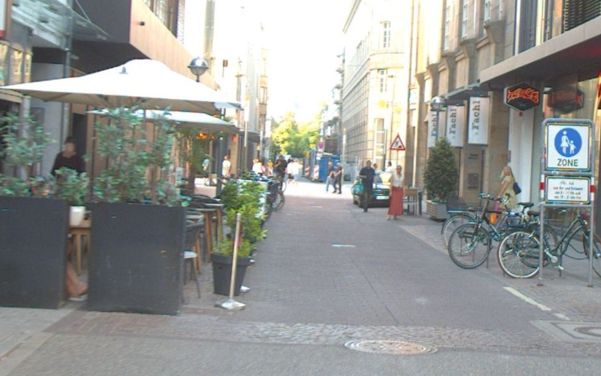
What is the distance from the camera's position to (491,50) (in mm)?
33192

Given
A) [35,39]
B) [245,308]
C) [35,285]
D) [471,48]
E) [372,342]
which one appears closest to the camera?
[372,342]

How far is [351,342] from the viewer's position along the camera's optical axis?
906 cm

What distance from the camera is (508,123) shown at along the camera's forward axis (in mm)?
32676

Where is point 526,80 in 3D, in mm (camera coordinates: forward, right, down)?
(27394, 6023, -2733)

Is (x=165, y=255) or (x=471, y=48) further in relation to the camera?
(x=471, y=48)

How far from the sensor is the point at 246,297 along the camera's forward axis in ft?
39.7

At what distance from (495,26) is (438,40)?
55.2 feet

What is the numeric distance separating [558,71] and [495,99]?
7.78 meters

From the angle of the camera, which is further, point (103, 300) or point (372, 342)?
point (103, 300)

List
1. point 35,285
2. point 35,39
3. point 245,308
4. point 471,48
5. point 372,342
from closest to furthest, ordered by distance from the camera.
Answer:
point 372,342
point 35,285
point 245,308
point 35,39
point 471,48

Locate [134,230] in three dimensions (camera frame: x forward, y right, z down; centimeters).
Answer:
(989, -157, 39)

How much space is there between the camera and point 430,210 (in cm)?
3216

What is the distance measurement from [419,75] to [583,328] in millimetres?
42039

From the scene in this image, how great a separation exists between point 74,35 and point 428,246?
842 cm

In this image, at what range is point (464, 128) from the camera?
1488 inches

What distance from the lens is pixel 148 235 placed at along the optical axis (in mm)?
9908

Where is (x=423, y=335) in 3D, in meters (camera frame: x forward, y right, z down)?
(9.46, 1.13, 1.28)

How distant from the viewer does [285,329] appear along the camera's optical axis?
9.69m

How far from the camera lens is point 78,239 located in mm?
11562

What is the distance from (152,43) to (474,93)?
13.4m

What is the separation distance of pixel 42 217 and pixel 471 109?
24.5 meters
